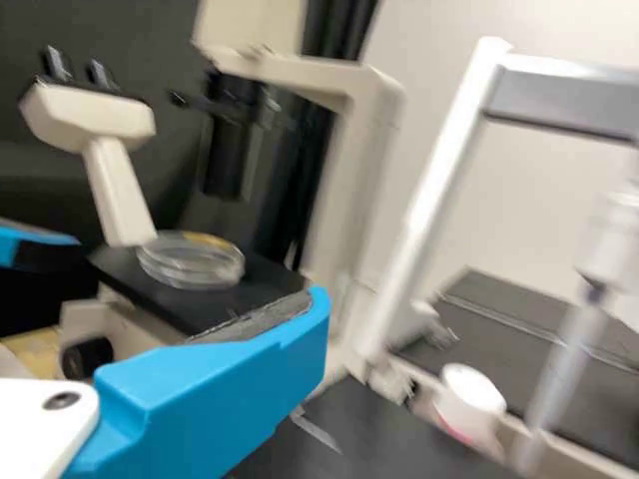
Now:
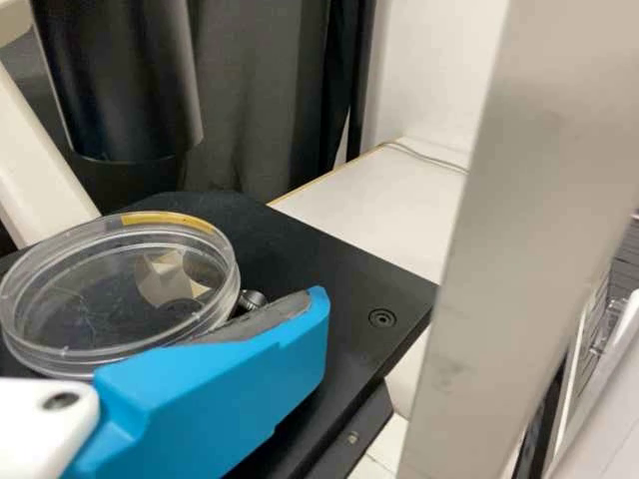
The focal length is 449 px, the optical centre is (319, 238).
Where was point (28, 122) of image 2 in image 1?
[136, 191]
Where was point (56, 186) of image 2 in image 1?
[143, 224]
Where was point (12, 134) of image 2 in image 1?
[128, 194]
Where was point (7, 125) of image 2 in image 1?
[127, 190]
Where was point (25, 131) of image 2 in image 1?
[134, 195]
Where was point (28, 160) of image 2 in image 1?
[133, 208]
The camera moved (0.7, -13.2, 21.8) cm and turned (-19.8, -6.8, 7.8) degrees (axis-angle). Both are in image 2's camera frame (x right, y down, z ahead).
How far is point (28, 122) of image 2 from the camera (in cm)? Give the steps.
Match in image 1: (136, 191)
Lens distortion: small
Without the rotation = (136, 191) rotated by (19.8, 6.8, -7.8) degrees = (167, 52)
Disparity in x = 167 - 28 = 139 px
Pixels from centre = 167 - 319 = -152 px
Depth = (focal length * move right - pixels from centre * move ahead) / disparity = (449 * 0.7 - (-152) * 21.8) / 139 = (314.3 - (-3313.6)) / 139 = 3627.9 / 139 = 26.1 cm
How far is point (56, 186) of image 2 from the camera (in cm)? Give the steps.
Match in image 1: (143, 224)
Lens distortion: small
Without the rotation = (143, 224) rotated by (19.8, 6.8, -7.8) degrees = (182, 87)
Disparity in x = 182 - 56 = 126 px
Pixels from centre = 182 - 319 = -137 px
Depth = (focal length * move right - pixels from centre * move ahead) / disparity = (449 * 0.7 - (-137) * 21.8) / 126 = (314.3 - (-2986.6)) / 126 = 3300.9 / 126 = 26.2 cm
